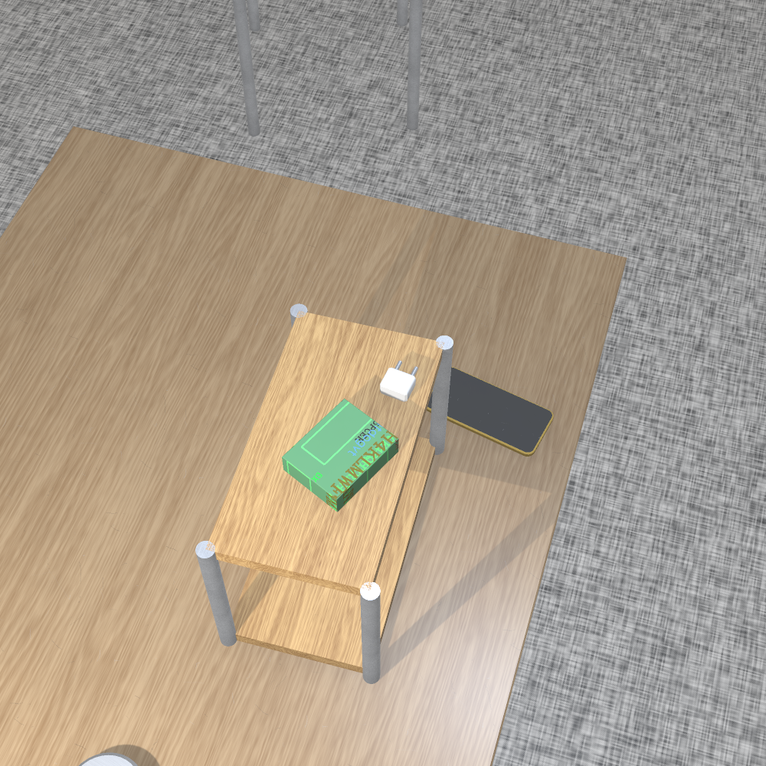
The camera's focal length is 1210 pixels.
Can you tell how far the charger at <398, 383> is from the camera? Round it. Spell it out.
One hundred twenty-nine centimetres.
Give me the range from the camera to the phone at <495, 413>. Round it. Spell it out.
One hundred fifty-six centimetres.
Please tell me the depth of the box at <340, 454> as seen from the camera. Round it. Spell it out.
One hundred twenty-three centimetres.
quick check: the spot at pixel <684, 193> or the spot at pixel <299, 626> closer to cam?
The spot at pixel <299, 626>.
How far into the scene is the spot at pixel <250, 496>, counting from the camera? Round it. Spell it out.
One hundred twenty-four centimetres.
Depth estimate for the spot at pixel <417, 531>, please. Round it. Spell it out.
One hundred forty-seven centimetres.
